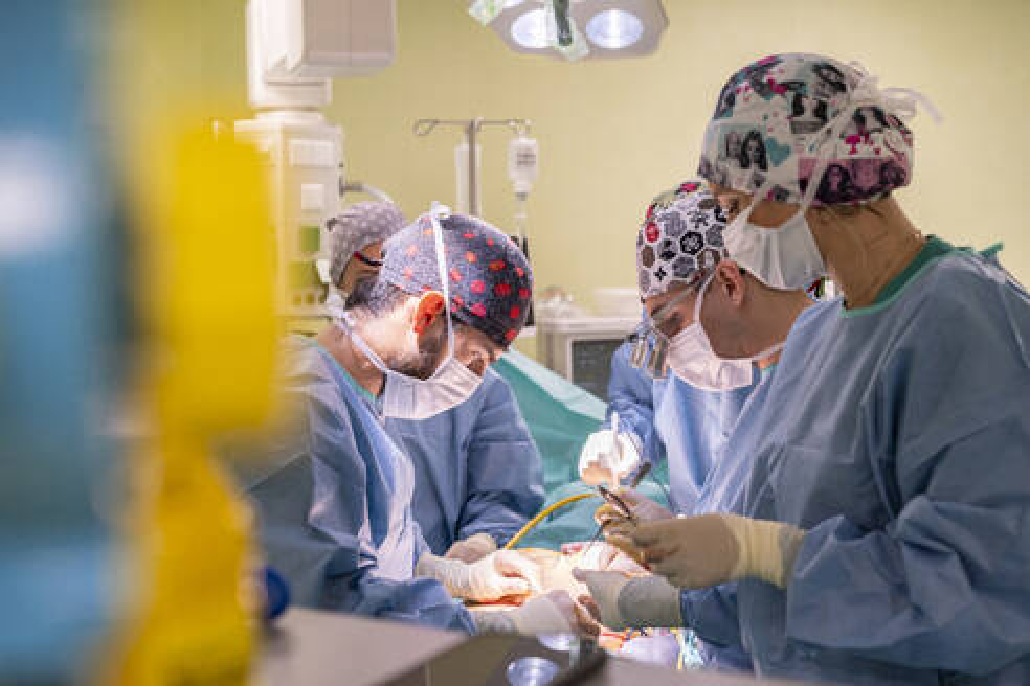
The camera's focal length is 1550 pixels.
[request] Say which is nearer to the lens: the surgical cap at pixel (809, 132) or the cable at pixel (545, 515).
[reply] The surgical cap
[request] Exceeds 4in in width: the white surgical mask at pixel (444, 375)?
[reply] Yes
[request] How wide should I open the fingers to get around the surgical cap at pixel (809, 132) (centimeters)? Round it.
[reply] 23cm
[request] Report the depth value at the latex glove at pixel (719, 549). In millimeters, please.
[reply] 1778mm
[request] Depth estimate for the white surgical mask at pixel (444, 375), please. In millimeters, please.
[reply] 2121mm
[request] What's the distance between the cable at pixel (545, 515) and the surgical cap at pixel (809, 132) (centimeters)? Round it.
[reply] 97cm
